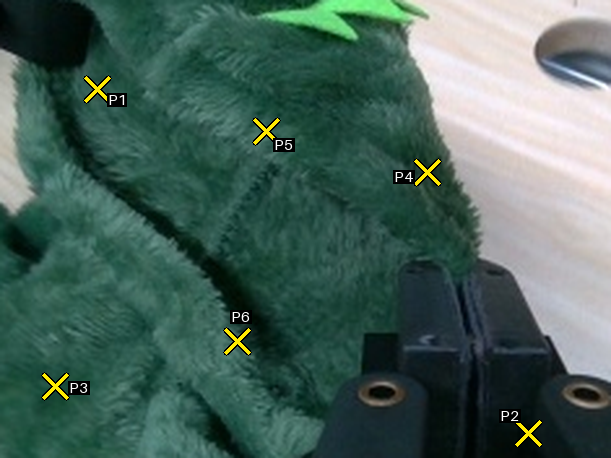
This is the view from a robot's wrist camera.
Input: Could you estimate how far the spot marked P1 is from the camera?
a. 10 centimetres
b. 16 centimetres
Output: b
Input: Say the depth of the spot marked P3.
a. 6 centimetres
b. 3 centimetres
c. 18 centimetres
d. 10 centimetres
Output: c
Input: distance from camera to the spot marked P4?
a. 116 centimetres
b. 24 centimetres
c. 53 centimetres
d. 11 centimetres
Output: d
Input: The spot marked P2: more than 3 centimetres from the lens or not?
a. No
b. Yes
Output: b
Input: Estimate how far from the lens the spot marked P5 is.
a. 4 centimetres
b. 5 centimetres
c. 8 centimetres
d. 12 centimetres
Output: d
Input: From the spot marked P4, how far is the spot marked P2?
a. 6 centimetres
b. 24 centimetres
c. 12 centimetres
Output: a
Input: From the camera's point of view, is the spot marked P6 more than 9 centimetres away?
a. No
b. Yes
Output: b
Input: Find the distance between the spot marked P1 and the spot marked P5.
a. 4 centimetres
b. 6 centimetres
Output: b
